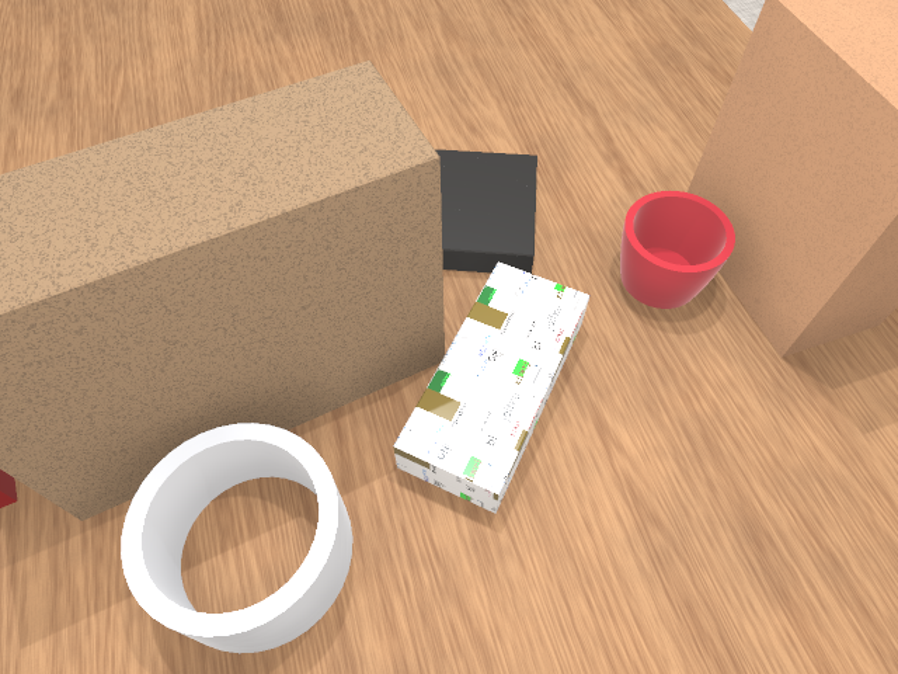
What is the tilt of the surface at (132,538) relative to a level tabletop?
0 degrees
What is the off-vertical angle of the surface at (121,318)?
0 degrees
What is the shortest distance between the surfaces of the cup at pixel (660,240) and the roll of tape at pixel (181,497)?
20.6 cm
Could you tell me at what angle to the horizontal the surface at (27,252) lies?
0 degrees
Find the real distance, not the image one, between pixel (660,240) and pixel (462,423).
18.8 cm
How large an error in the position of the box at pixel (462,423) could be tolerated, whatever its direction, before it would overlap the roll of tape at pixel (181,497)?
3.3 cm
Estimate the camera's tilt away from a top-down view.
33 degrees
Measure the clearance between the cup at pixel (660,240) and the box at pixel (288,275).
11.7 cm
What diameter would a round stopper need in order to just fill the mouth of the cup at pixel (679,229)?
5.3 cm
